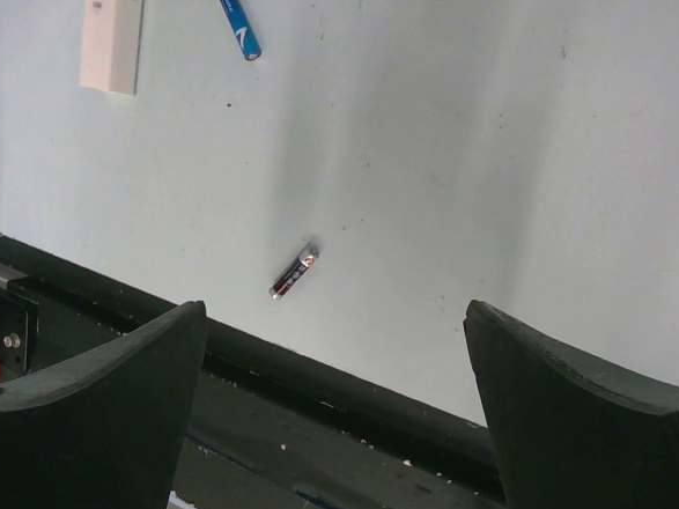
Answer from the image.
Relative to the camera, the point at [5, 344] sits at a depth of forty-one centimetres.
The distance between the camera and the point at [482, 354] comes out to thirteen centimetres.
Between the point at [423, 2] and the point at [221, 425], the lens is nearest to the point at [423, 2].
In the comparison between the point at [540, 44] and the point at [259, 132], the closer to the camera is the point at [540, 44].
